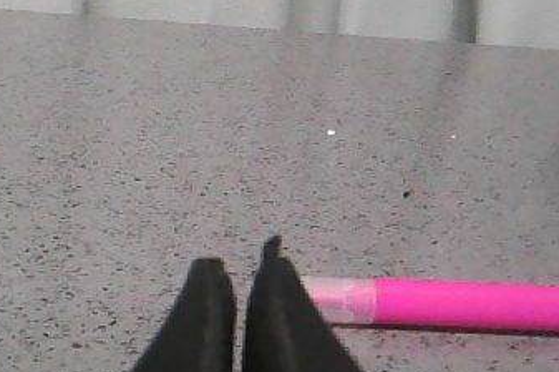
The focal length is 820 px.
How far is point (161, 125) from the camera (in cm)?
43.5
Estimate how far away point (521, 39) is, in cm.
66.3
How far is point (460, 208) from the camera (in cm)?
37.9
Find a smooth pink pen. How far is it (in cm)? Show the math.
Position in the image: (410, 303)
Edge pixels: (468, 327), (470, 282)
Size in the image = √((470 − 468)² + (327 − 282)²) = 45 px
Physical size ≈ 1.5 cm
Distance = focal length × physical size ÷ size in the image = 820 × 1.5 ÷ 45 = 27.3 cm
